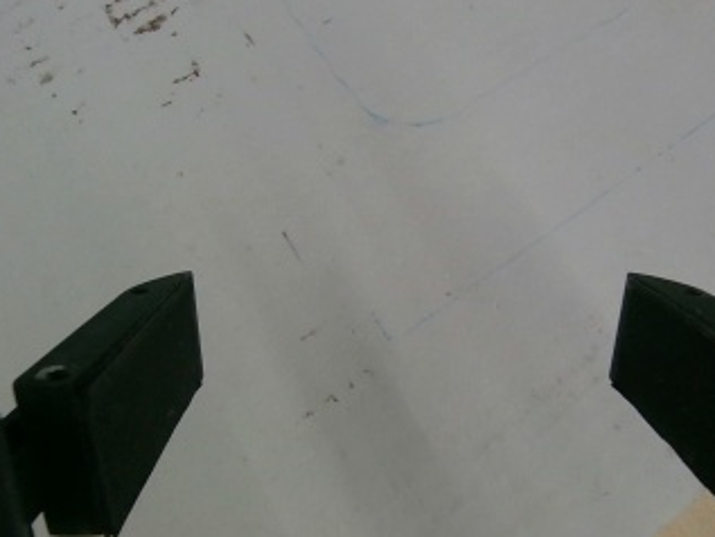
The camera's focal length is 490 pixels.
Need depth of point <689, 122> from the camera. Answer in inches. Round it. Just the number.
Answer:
9
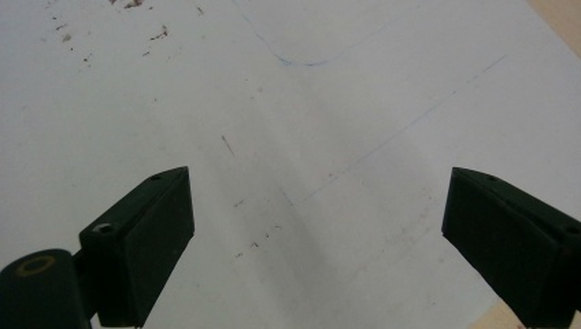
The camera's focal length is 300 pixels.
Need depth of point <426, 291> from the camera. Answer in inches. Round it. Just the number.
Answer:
7
